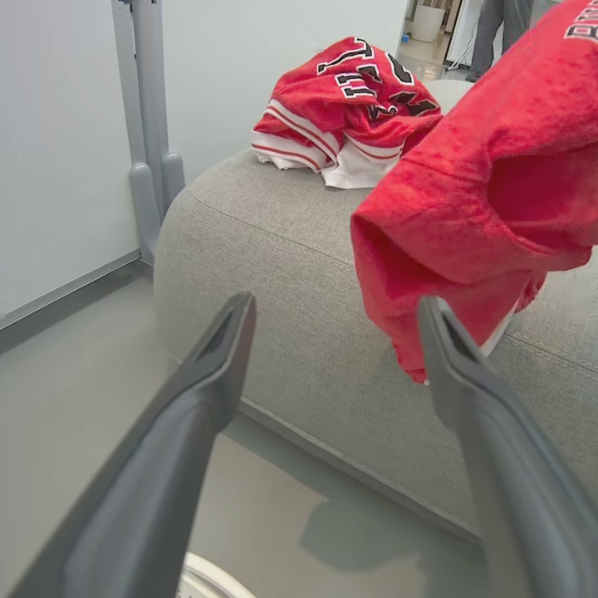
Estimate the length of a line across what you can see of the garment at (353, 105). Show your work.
Real size ≈ 14.7 cm
Edges: (290, 167), (398, 63)
Size in pixels = √((398 − 290)² + (167 − 63)²) = 150 px
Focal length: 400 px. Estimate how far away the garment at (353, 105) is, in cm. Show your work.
Distance from the camera = focal length × real size / size in pixels = 400 × 14.7 / 150 = 39.2 cm
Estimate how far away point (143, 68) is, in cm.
60.8
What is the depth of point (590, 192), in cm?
17.5
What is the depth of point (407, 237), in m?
0.179
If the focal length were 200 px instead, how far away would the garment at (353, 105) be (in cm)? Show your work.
Distance from the camera = focal length × real size / size in pixels = 200 × 14.7 / 150 = 19.6 cm
